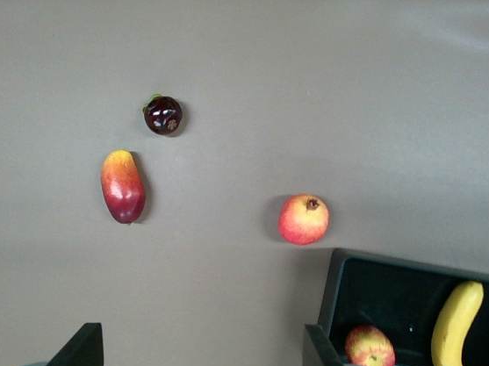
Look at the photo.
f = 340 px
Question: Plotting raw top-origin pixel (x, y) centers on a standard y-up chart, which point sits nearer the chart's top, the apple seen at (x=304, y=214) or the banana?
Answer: The banana.

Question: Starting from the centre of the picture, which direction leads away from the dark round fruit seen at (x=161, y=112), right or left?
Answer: Right.

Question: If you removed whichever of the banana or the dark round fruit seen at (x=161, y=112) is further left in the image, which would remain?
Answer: The banana.

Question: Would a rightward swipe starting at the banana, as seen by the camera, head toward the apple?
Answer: No.

